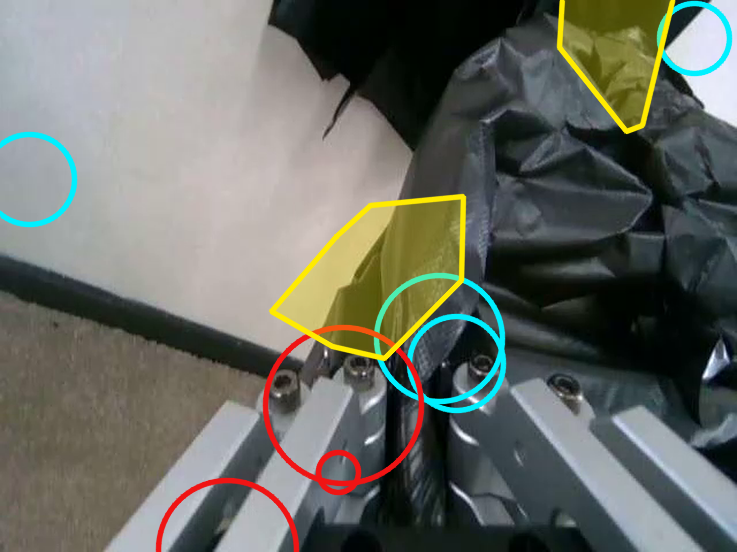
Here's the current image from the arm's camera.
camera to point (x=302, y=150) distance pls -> 0.394 m.
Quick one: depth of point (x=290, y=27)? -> 0.300 m.
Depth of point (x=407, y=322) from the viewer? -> 0.094 m.
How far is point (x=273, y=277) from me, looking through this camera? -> 0.498 m.
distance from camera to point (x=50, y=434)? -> 0.428 m.
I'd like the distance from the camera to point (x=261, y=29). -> 0.321 m.
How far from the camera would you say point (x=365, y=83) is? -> 0.341 m.
